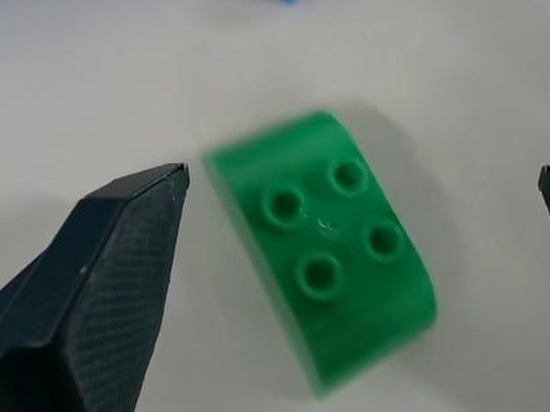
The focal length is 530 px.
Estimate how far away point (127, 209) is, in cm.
7.4
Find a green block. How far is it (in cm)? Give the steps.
Location: (339, 264)
Edges: (273, 131), (383, 355)
Size in pixels = √((383 − 273)² + (355 − 131)²) = 250 px
Actual size ≈ 6.2 cm
Distance = focal length × actual size / size in pixels = 530 × 6.2 / 250 = 13.1 cm
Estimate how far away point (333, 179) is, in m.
0.130
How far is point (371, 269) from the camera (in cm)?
12.3
